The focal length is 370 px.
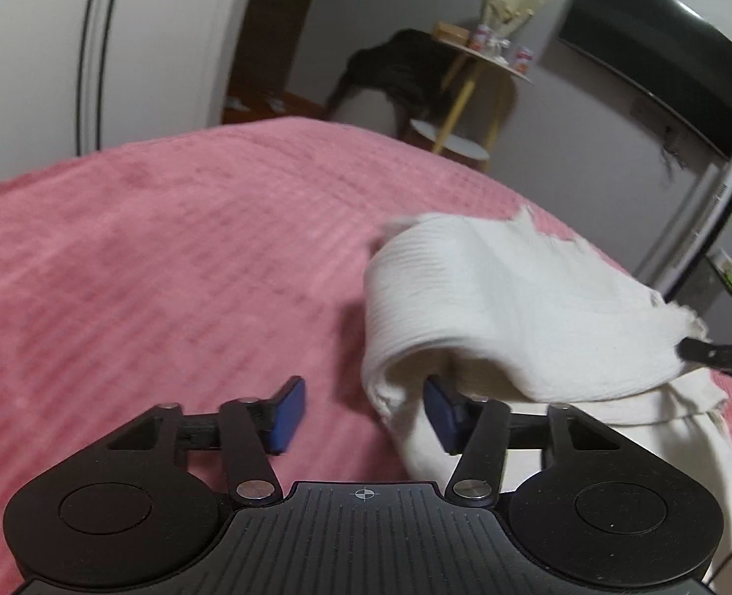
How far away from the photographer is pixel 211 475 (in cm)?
11.3

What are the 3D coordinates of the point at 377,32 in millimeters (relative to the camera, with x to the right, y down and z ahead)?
(68, -1467, 1651)

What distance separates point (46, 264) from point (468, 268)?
9.59 inches

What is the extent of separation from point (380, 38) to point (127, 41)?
1455 mm

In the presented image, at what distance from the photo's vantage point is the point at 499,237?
0.319 meters

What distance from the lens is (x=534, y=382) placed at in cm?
17.5

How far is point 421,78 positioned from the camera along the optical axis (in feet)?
4.718

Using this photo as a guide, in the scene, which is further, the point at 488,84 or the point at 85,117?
the point at 488,84

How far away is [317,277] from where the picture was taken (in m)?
0.222

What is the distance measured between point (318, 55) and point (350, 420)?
2.345 meters

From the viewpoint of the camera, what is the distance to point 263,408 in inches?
4.02

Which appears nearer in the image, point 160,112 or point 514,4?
point 160,112

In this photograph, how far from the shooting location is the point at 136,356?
0.468 feet

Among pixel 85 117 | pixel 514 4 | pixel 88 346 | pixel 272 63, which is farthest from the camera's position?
pixel 272 63

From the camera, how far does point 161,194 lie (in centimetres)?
23.9

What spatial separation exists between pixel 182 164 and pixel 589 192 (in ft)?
5.767

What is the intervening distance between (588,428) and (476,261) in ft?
0.416

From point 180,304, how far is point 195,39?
1083mm

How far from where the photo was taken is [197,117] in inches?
40.34

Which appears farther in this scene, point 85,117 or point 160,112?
point 160,112

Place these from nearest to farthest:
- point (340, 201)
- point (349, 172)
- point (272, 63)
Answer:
point (340, 201), point (349, 172), point (272, 63)

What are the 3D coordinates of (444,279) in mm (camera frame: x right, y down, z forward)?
(37, -8, 169)

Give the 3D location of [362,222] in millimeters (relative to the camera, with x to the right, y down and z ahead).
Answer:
(-2, -59, 286)
